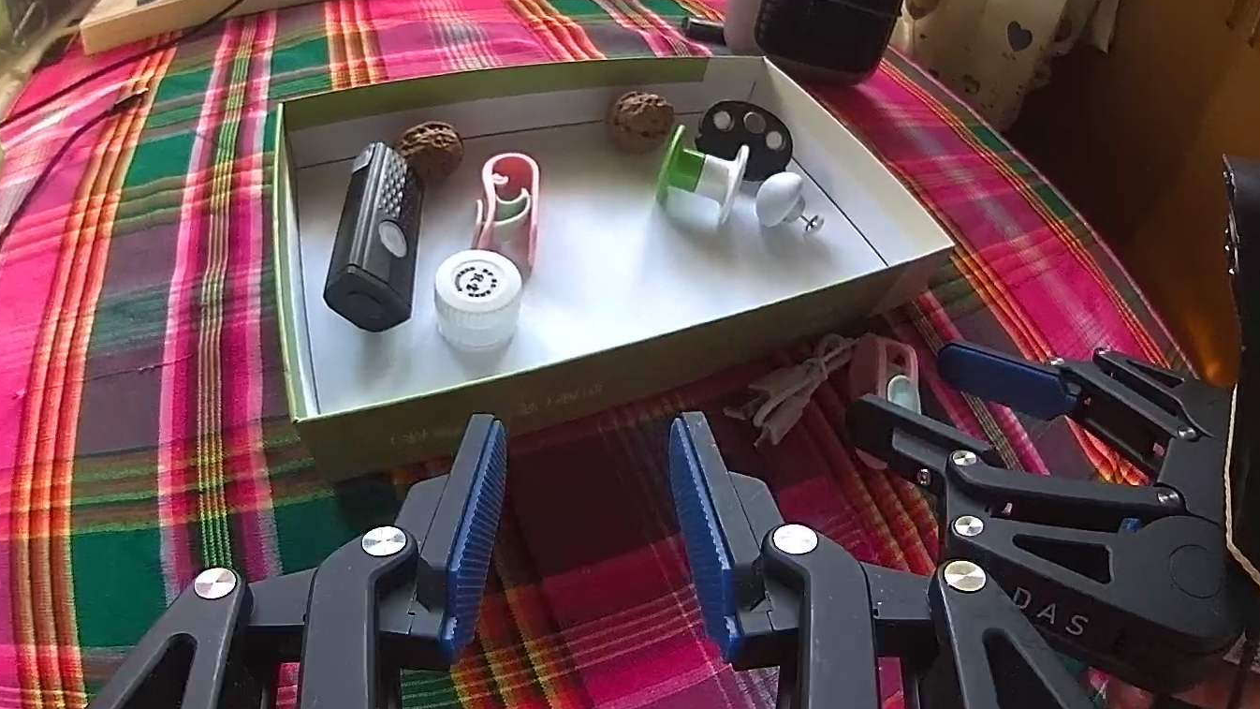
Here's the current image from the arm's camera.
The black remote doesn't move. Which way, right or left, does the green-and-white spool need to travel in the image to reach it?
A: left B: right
A
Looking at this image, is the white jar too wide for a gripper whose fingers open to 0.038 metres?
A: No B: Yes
A
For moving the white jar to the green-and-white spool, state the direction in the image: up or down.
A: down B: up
B
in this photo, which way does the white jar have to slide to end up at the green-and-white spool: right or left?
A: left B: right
B
